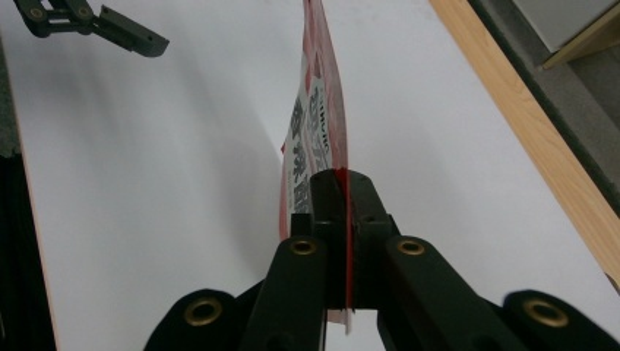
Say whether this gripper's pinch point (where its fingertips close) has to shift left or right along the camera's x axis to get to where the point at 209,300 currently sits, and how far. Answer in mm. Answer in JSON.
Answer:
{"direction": "left", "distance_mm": 27}

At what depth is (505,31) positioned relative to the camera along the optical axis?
1.33 m

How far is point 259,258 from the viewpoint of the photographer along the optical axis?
0.29 meters

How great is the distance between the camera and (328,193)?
0.09 metres

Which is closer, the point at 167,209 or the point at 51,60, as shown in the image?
the point at 167,209

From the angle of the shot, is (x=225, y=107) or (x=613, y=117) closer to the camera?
(x=225, y=107)

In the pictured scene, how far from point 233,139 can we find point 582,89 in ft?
5.10

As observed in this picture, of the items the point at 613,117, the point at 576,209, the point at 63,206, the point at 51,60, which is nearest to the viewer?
the point at 63,206

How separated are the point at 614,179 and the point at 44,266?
1.60 metres

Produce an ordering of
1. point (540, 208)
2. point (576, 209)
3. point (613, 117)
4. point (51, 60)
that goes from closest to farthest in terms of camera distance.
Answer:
point (51, 60) → point (540, 208) → point (576, 209) → point (613, 117)

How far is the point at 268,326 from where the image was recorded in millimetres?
50

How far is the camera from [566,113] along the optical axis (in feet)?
4.03

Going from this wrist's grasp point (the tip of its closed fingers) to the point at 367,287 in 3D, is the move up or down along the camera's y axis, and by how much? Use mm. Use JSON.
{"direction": "down", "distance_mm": 21}

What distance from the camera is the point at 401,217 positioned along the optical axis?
32.2 cm

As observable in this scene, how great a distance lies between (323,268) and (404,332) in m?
0.02

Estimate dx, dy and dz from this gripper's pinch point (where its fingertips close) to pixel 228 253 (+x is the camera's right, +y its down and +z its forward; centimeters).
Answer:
(-8.1, 6.4, 17.1)

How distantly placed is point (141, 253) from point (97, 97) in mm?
165

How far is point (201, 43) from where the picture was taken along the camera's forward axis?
1.168 ft

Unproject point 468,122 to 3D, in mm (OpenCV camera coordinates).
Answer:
(189, -63, 376)

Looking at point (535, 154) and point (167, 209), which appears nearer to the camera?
point (167, 209)

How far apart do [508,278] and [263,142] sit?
0.926 ft

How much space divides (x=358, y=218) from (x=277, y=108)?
28.1cm

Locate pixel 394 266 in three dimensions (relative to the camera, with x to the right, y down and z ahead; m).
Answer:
(0.018, 0.019, 0.066)

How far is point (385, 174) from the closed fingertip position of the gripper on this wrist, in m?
0.23

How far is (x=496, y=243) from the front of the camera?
32.8 cm

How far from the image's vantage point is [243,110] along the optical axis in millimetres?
336

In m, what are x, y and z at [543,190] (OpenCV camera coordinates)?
(0.266, 0.018, 0.359)
